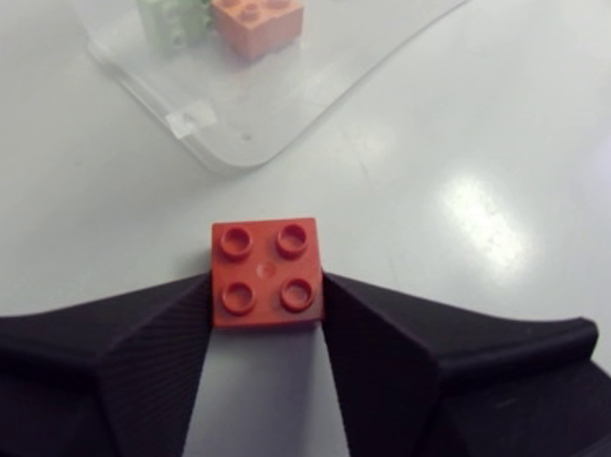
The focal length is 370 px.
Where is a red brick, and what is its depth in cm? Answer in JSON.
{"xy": [269, 267], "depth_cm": 9.8}
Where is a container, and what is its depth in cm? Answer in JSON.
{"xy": [298, 82], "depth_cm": 16.2}
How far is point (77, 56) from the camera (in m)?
0.179
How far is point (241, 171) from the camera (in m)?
0.140
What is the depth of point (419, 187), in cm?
13.6
